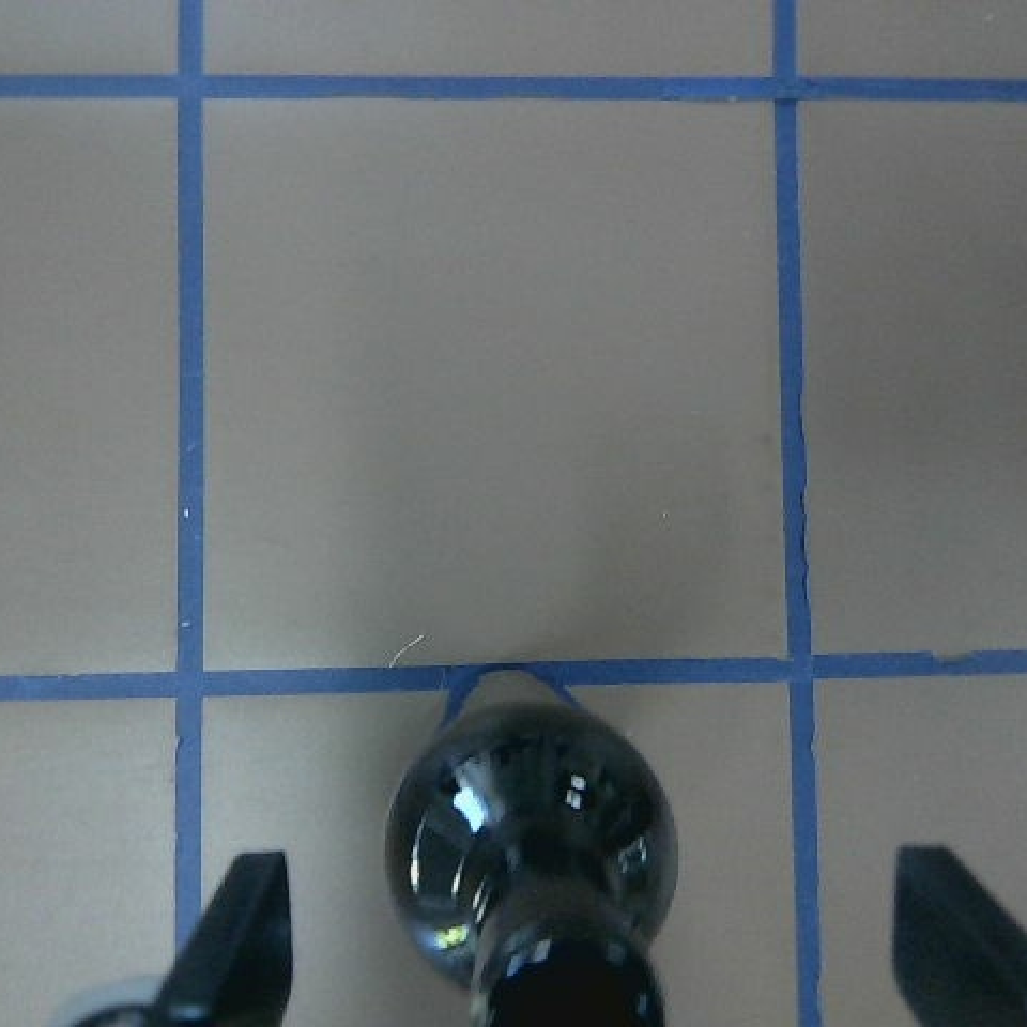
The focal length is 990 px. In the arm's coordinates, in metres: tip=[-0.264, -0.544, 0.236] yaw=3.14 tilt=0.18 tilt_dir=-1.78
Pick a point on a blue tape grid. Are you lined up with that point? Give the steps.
Blue tape grid: pixel (191, 86)
Spot straight below the gripper: (551, 787)
Offset right in the picture ≈ -0.131 m
Offset up in the picture ≈ 0.252 m
Picture right, in the arm's axes = (cos(yaw), sin(yaw)) = (cos(3.14), sin(3.14)) = (-1.000, 0.002)
Picture up, in the arm's axes = (-sin(yaw), cos(yaw)) = (-0.002, -1.000)
Move = offset right × picture right + offset up × picture up = -0.131 × (-1.000, 0.002) + 0.252 × (-0.002, -1.000) = (0.130, -0.252) m
Target = tip + move = (-0.264, -0.544) + (0.130, -0.252) = (-0.134, -0.796) m
Distance to move = √(0.130² + (-0.252)²) = 0.284 m
Lined up (within 0.02 m)? 0.284 ≥ 0.02, so no
